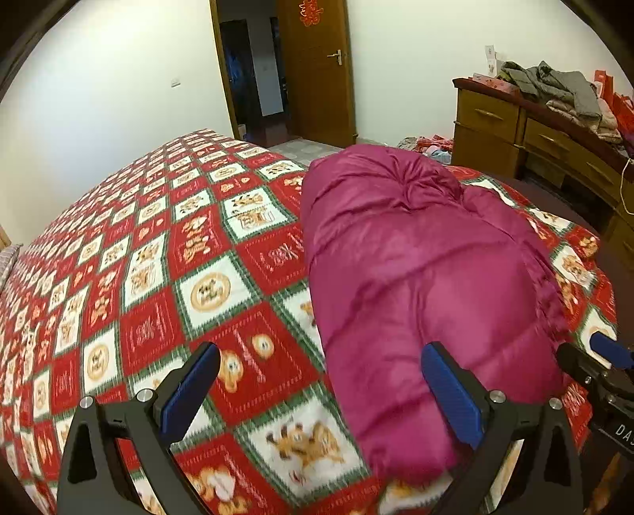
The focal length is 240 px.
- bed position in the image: (150, 253)
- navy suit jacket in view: nope
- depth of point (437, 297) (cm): 12
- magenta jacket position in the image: (416, 269)
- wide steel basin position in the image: not in the image
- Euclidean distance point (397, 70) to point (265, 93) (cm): 284
